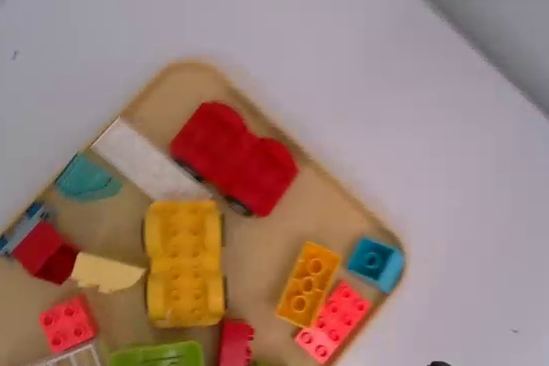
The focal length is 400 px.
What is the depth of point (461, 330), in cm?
35.4
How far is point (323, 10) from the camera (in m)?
0.361
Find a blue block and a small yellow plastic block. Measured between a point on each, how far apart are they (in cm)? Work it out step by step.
Blue block: pixel (377, 261), depth ≈ 32.4 cm
Small yellow plastic block: pixel (316, 264), depth ≈ 32.1 cm
Difference in the image plane ≈ 5.0 cm
Depth difference = 32.4 - 32.1 = 0.3 cm
Distance = sqrt(difference in the image plane^2 + depth difference^2) = sqrt(5.0^2 + 0.3^2) = 5.0 cm
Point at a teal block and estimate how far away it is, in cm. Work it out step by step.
Position in the image: (83, 182)
Edges: (65, 167), (105, 197)
Size in the image = sqrt((105 - 65)^2 + (197 - 167)^2) = 50 px
Real size ≈ 3.8 cm
Distance = focal length * real size / size in the image = 400 * 3.8 / 50 = 30.4 cm
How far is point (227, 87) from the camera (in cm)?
34.2
